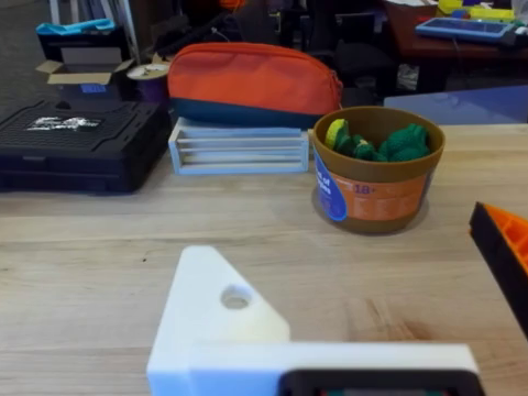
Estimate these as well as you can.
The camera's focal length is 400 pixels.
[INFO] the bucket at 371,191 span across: 12.0 cm
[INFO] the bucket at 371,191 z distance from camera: 40.5 cm
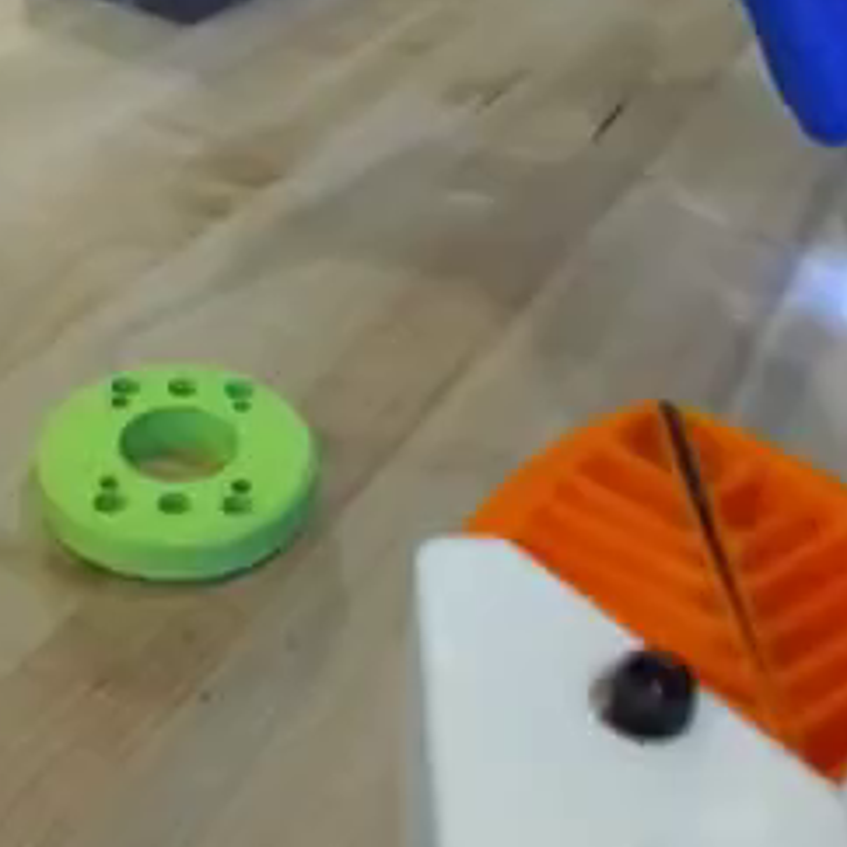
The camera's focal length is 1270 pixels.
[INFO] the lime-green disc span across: 8.7 cm
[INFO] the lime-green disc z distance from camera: 42.9 cm
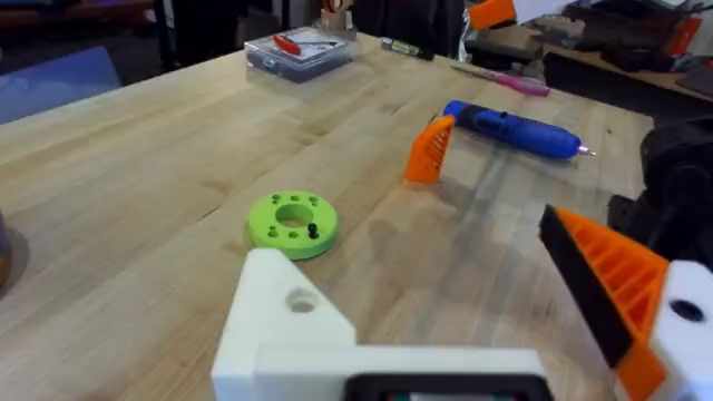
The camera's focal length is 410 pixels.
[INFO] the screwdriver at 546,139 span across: 4.2 cm
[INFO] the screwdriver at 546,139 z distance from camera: 58.9 cm
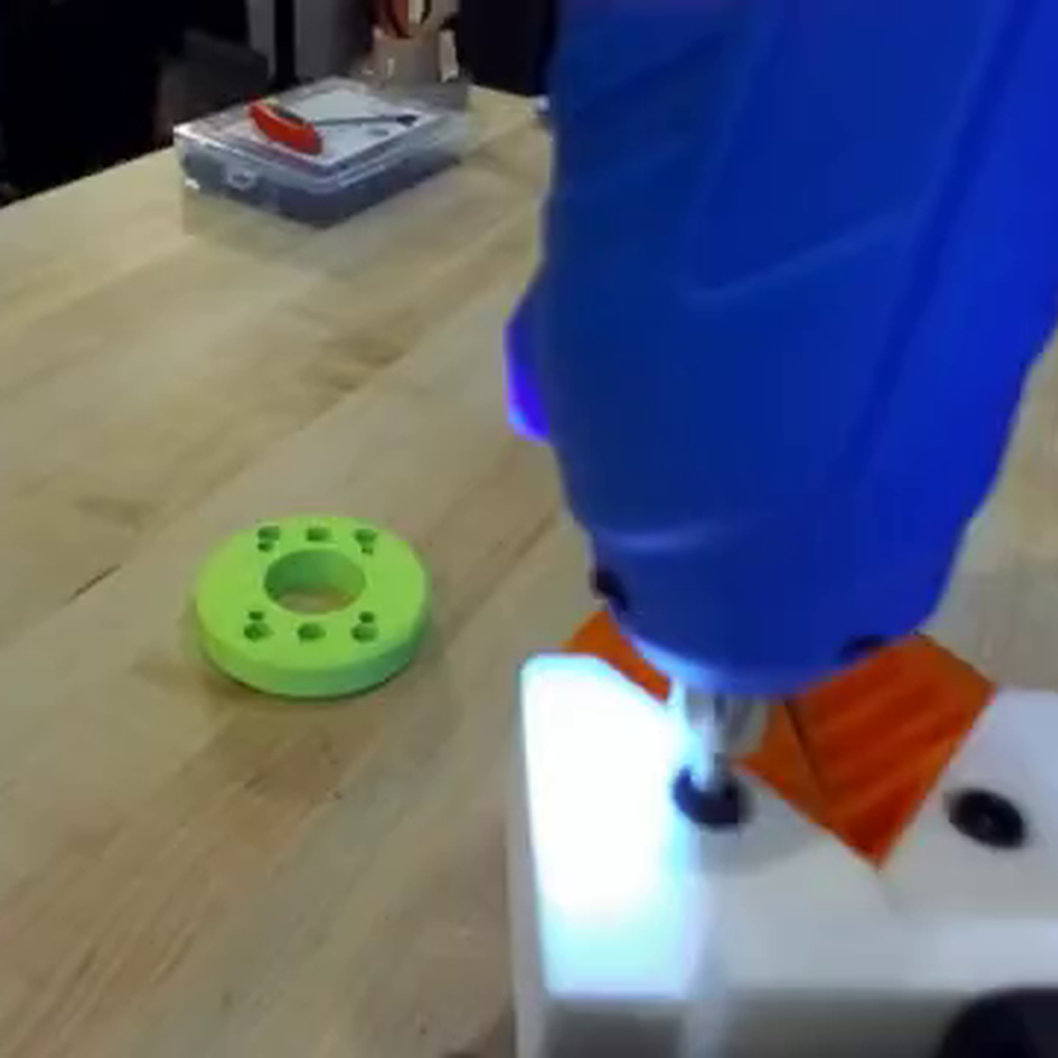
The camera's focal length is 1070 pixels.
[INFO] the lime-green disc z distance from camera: 42.8 cm
